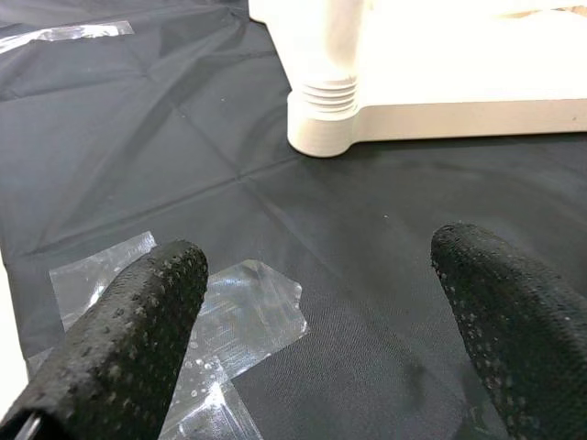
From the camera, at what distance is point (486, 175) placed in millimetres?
275

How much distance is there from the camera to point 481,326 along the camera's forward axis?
0.259 feet

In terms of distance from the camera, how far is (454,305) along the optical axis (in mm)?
91

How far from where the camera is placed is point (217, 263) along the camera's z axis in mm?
202

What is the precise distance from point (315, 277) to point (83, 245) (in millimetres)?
129

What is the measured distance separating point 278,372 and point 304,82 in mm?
182

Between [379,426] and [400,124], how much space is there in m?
0.211

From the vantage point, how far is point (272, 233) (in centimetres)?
22.0

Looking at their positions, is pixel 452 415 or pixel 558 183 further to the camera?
pixel 558 183

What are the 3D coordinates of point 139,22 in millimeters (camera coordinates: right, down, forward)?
(-199, -244, 459)

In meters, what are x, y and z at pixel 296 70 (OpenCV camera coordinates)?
(-0.003, -0.102, 0.254)

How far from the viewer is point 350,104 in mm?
258

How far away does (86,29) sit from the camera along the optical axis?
430 mm

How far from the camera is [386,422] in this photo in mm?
149

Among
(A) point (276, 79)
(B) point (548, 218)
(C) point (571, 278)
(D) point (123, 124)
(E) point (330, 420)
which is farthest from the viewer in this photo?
(A) point (276, 79)

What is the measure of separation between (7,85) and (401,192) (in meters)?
0.346

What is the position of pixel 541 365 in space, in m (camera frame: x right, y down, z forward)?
(0.040, 0.025, 0.063)

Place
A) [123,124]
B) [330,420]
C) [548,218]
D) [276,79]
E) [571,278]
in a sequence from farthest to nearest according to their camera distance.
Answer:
[276,79], [123,124], [548,218], [571,278], [330,420]

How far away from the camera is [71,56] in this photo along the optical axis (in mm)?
375

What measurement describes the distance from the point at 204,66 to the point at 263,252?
253mm

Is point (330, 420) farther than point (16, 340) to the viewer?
No

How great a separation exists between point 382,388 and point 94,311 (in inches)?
5.13

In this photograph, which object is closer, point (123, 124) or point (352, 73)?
point (352, 73)
